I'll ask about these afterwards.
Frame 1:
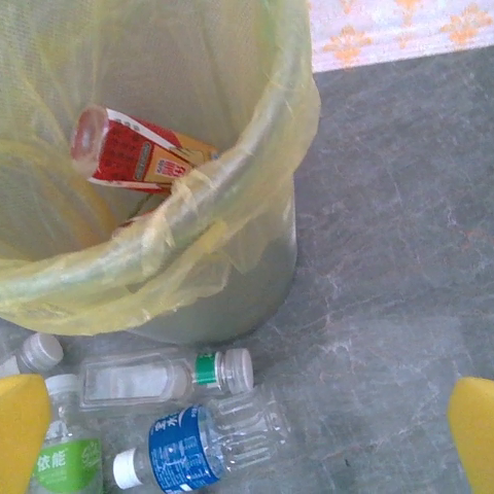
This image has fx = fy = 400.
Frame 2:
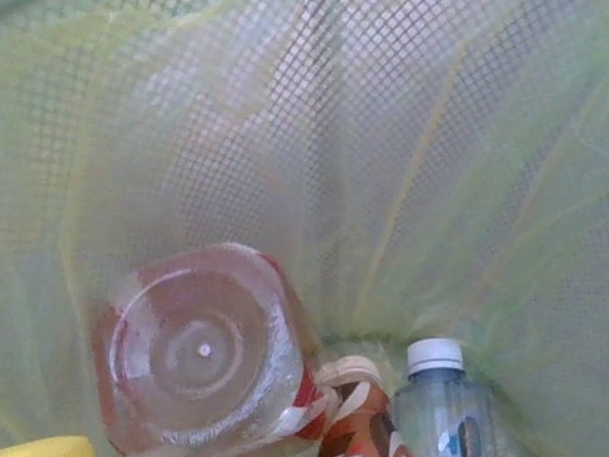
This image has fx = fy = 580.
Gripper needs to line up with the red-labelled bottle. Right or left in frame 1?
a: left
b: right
a
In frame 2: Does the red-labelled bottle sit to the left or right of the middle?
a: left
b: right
a
